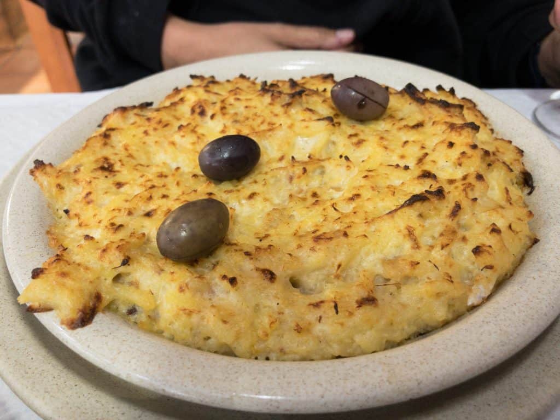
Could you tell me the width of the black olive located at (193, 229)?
0.017 m

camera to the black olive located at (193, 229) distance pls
0.228 m

